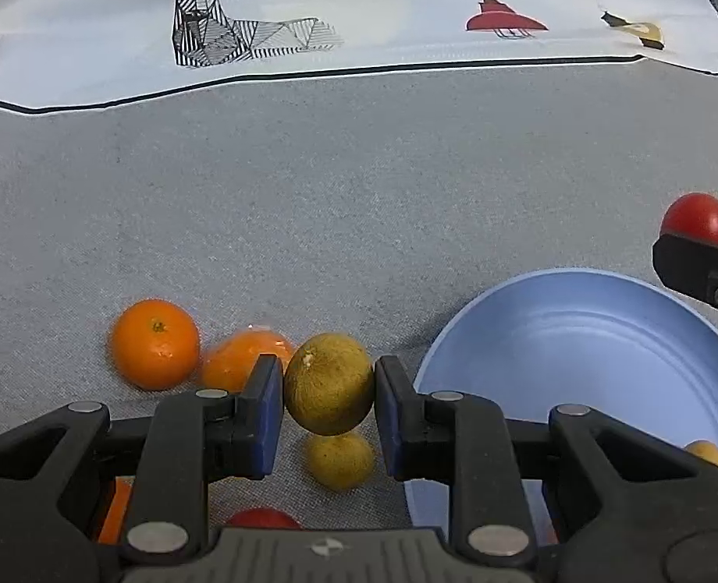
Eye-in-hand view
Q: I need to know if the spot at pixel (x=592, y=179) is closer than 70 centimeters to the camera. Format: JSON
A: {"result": true}
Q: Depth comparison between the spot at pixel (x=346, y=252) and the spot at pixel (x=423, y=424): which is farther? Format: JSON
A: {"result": "spot at pixel (x=346, y=252)"}
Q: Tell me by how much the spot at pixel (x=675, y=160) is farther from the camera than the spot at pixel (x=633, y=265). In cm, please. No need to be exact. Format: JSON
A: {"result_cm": 6}
